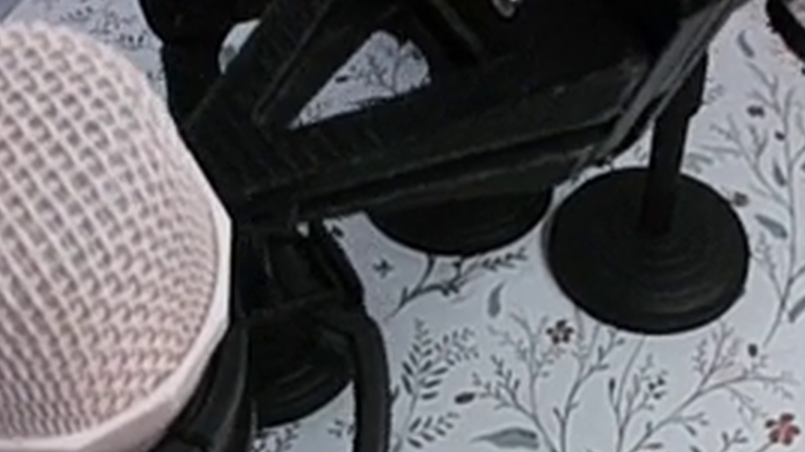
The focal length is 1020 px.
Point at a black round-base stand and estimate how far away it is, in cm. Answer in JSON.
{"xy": [468, 226], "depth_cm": 55.1}
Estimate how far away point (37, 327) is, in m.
0.10
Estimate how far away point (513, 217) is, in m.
0.56
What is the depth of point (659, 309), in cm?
52.0
